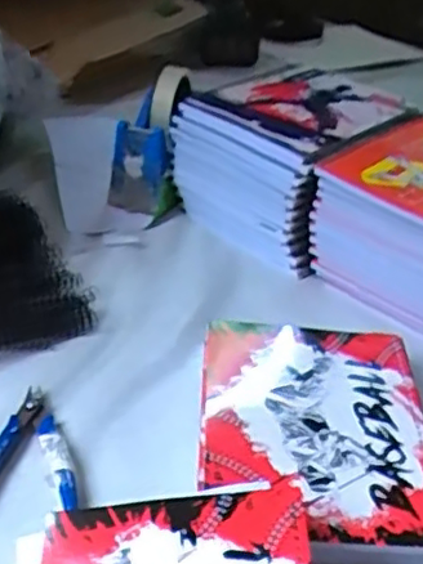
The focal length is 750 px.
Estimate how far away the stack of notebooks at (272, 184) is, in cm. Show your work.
Opposite edges: (338, 74), (228, 241)
True size: about 20.0 cm
Size in the image = sqrt((338 - 228)^2 + (241 - 74)^2) = 200 px
Depth = focal length * true size / size in the image = 750 * 20.0 / 200 = 75.0 cm
